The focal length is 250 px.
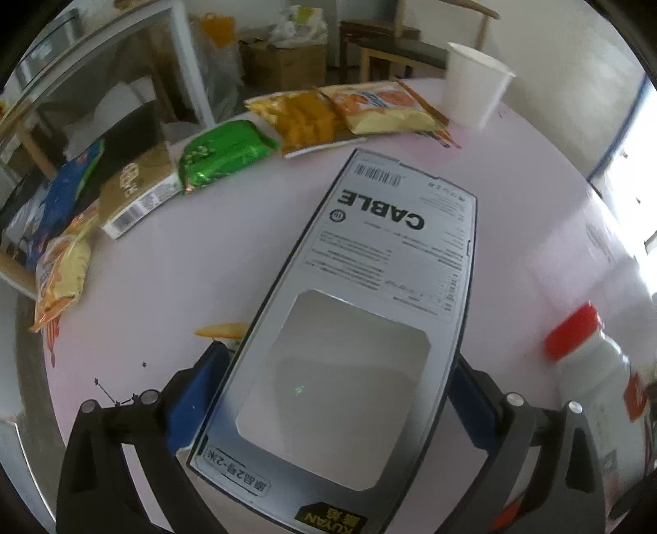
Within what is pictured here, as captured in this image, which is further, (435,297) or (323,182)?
(323,182)

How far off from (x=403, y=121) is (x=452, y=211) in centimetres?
12.2

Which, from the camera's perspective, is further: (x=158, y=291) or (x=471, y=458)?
(x=158, y=291)

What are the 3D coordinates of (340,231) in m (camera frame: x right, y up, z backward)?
(0.005, 0.018, -0.100)

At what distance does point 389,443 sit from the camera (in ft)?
0.220

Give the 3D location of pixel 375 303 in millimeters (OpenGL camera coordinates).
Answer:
(17, -9, -88)

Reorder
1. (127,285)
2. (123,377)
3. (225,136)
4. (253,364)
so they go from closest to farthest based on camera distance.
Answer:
1. (253,364)
2. (123,377)
3. (127,285)
4. (225,136)

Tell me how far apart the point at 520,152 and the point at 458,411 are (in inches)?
11.00

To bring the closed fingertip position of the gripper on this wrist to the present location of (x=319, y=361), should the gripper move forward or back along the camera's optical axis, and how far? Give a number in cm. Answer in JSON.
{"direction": "back", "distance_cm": 5.1}

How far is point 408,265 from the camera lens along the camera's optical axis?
0.095 m

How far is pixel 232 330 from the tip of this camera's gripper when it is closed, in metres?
0.050

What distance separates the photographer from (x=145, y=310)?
0.400ft

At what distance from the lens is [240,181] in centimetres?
16.3

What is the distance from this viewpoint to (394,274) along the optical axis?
0.093m

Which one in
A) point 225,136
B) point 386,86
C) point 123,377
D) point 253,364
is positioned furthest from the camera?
point 386,86

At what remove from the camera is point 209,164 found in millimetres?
150

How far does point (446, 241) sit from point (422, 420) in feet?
0.239

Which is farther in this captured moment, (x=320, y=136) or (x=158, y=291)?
(x=320, y=136)

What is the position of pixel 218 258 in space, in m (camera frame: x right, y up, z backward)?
(-0.063, 0.010, -0.137)

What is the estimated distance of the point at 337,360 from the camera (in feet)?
0.261

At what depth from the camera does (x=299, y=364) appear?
0.079 metres

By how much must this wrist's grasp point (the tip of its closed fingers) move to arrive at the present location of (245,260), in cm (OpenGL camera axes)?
(-4.6, 4.4, -0.6)

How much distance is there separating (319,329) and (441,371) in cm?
4.6

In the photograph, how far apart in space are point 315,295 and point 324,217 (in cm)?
3.4

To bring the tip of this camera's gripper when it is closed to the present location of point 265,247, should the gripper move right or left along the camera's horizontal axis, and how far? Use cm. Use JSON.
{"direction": "left", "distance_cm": 3.5}

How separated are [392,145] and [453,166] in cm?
5.4

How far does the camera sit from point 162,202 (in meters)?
0.151
